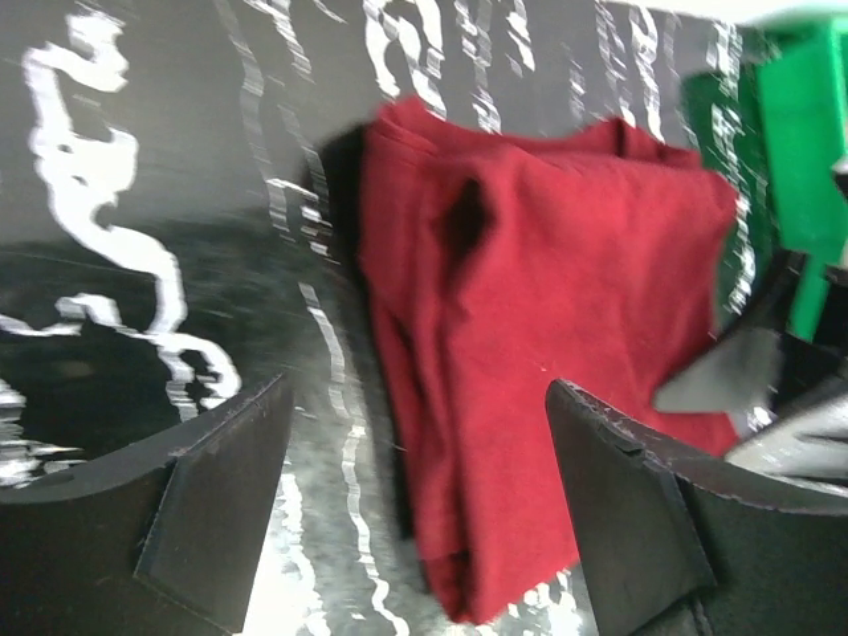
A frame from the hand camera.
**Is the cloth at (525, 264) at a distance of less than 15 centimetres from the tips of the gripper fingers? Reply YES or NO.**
YES

